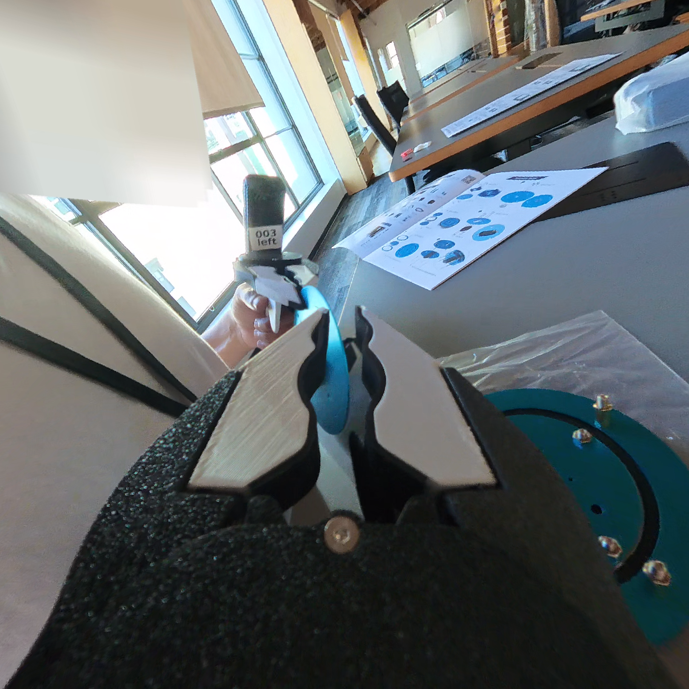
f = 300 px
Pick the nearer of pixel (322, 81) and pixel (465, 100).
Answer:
pixel (465, 100)
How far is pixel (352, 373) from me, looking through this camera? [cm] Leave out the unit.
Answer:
32.6
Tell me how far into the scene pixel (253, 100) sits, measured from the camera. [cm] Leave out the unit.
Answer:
296.2
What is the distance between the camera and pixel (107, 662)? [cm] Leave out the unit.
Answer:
4.0
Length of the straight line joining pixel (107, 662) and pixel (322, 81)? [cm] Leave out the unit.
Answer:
520.0
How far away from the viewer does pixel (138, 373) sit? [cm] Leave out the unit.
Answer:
25.9
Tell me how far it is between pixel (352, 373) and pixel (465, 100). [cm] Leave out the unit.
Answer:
173.1
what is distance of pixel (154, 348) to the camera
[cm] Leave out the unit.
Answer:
28.5
